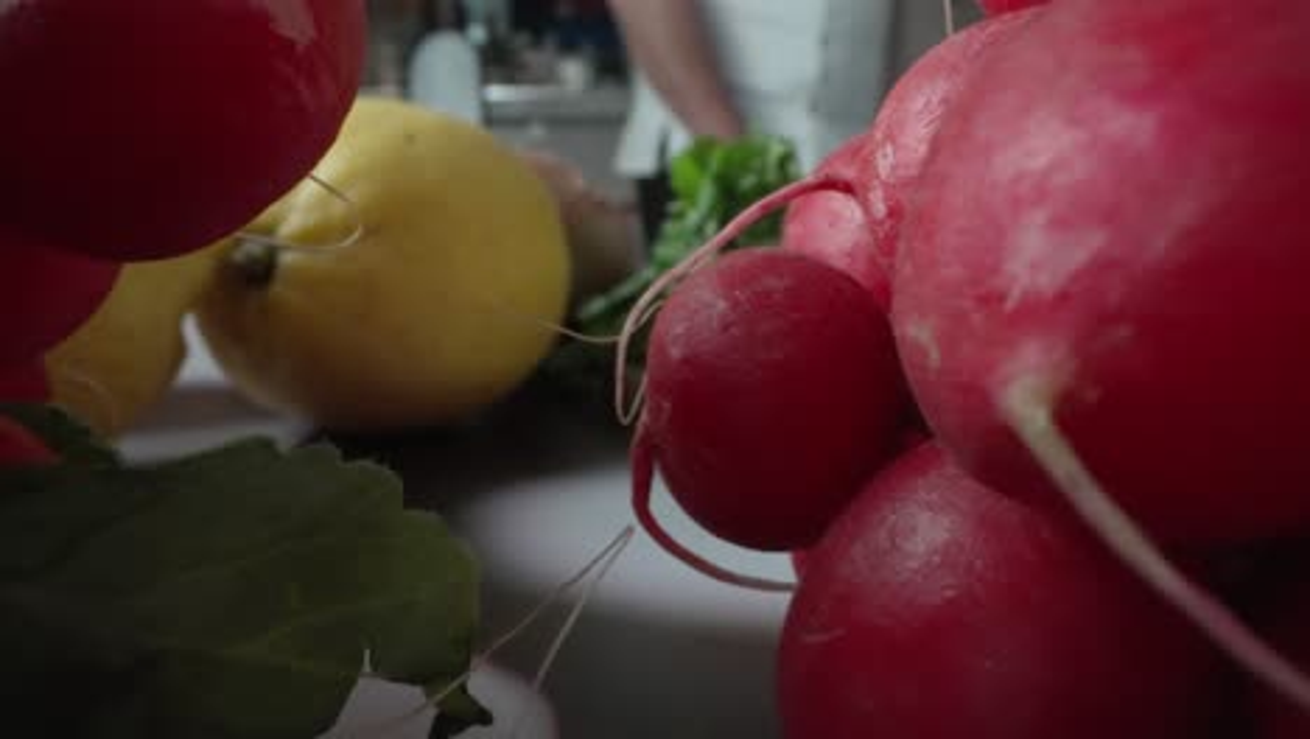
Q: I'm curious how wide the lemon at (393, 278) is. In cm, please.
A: Approximately 6.1 cm
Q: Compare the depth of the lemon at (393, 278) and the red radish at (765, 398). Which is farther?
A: The lemon
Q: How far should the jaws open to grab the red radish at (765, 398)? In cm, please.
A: Approximately 2.7 cm
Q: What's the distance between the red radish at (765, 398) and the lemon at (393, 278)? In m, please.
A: Approximately 0.126 m
